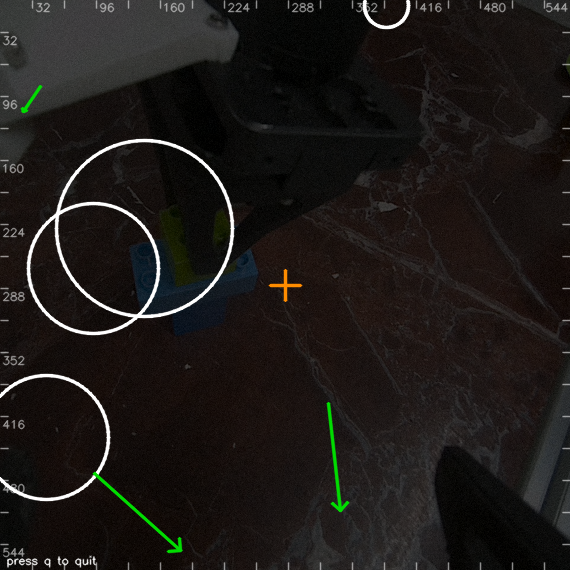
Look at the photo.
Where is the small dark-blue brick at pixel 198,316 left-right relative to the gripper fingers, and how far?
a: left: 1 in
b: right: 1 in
a
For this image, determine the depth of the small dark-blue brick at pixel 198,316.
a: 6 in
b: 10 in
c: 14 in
b
